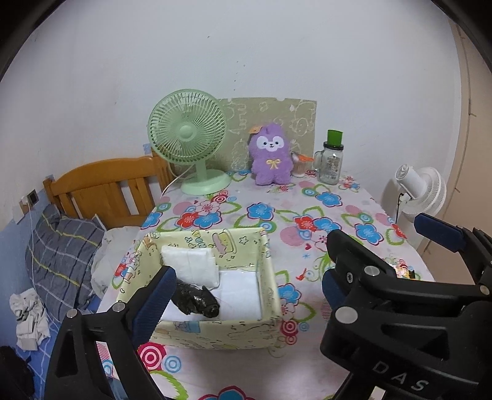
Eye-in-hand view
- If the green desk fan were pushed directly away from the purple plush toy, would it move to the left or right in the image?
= left
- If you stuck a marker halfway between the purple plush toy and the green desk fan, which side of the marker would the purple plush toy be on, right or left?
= right
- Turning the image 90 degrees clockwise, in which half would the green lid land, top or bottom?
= bottom
